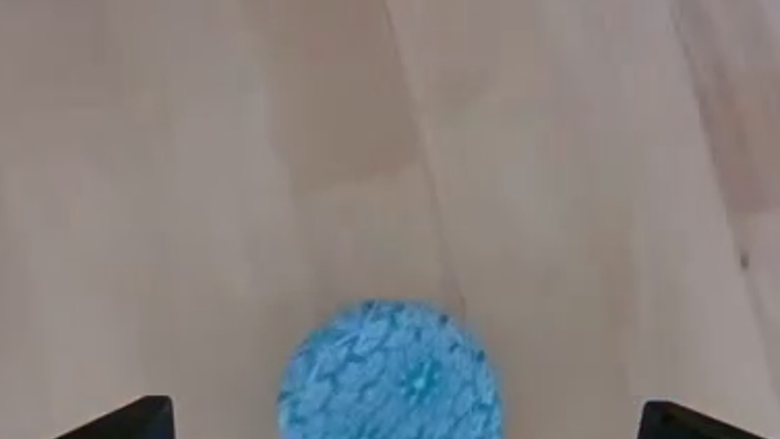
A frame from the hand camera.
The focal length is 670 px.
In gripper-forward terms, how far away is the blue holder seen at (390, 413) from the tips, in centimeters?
6.4 centimeters.
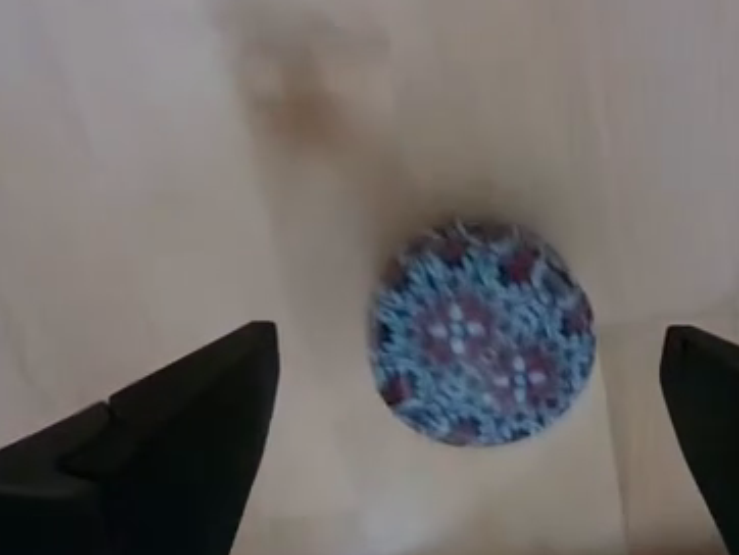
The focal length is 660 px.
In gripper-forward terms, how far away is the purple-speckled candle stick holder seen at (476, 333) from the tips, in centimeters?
5.6 centimeters.
